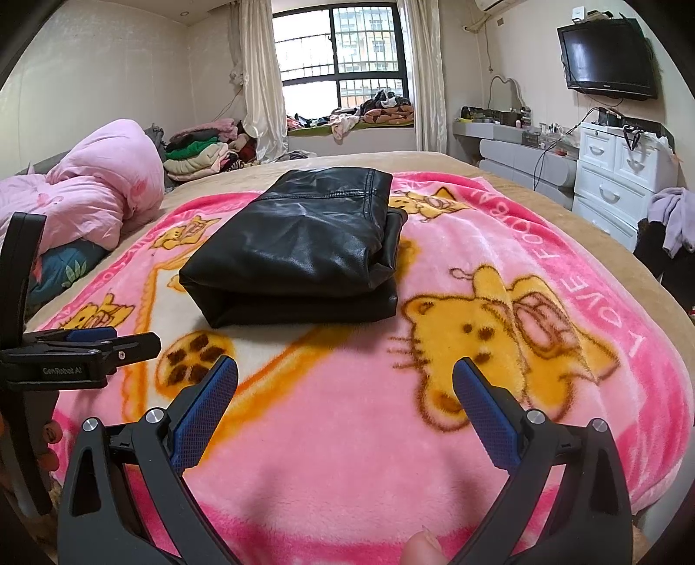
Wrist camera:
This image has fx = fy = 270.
<question>Relative to the camera, is the spot at pixel (206, 249) nearer than the spot at pixel (342, 114)? Yes or no?</question>
<answer>Yes</answer>
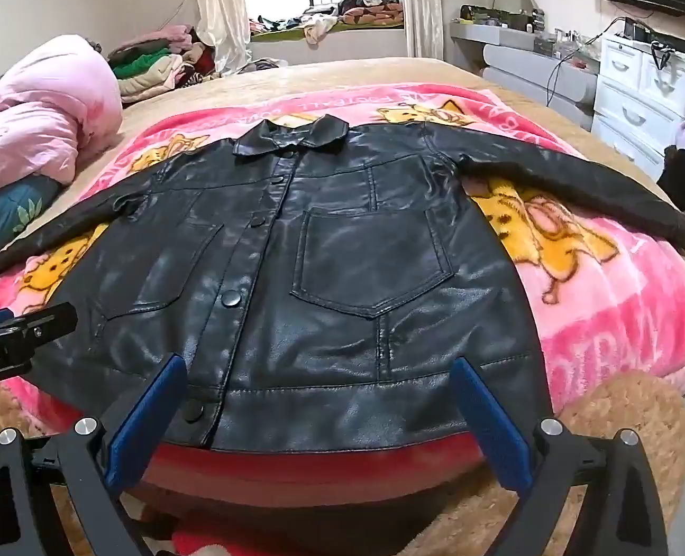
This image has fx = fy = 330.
<question>Relative to the camera, is the spot at pixel (432, 96) nearer than the spot at pixel (251, 95)? Yes or no?</question>
<answer>Yes</answer>
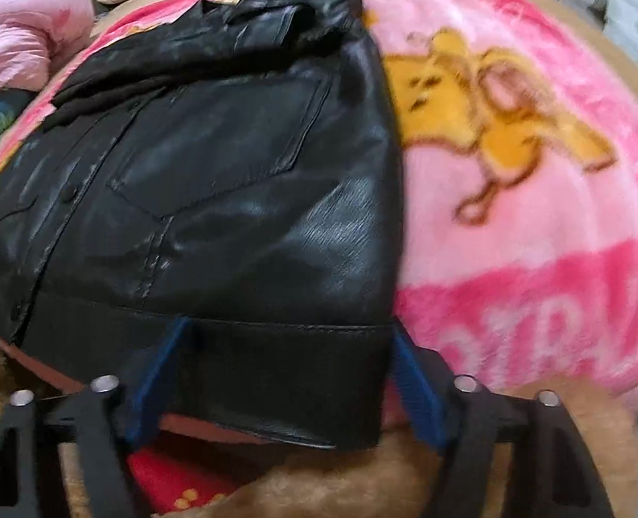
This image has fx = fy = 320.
<question>Relative to the camera, is the spot at pixel (432, 431) nearer than the spot at pixel (297, 73)? Yes or no?</question>
<answer>Yes</answer>
